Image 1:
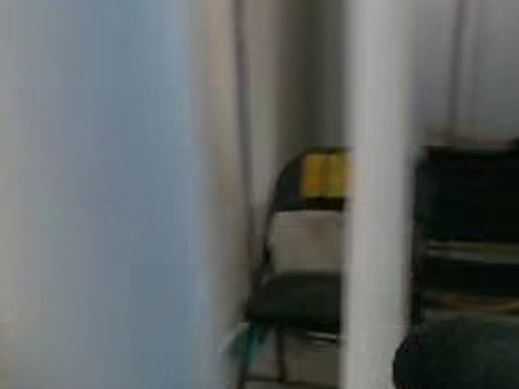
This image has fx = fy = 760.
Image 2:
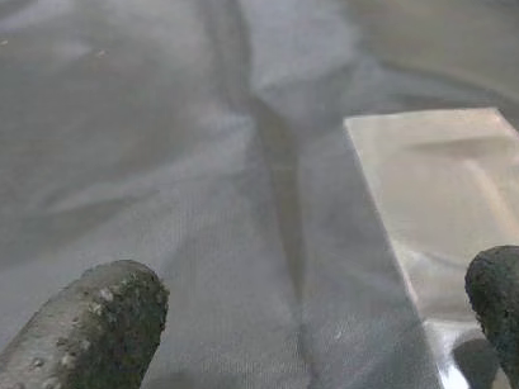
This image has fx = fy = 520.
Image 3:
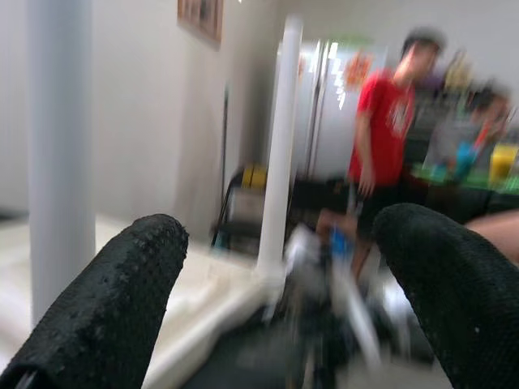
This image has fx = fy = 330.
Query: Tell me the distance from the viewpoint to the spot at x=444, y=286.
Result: 71mm
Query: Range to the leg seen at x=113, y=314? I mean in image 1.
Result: 83mm
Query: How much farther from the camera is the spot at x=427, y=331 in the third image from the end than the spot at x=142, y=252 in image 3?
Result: 32mm
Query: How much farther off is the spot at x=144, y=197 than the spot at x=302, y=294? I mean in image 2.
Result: 34mm
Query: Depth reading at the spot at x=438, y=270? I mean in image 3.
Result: 74mm
